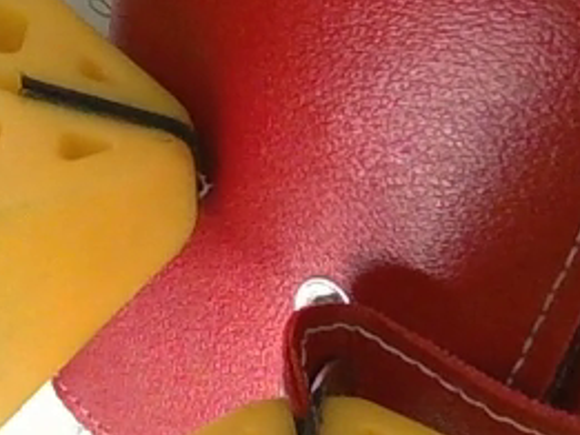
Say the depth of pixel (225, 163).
Approx. 0.106 m.
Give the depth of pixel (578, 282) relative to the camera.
Approx. 0.083 m.
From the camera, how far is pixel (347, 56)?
Approx. 0.089 m.
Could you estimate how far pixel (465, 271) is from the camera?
Approx. 0.089 m.
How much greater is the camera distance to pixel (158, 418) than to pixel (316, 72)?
Approx. 0.036 m.
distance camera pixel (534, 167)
Approx. 0.081 m.
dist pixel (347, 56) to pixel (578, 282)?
Approx. 0.032 m.
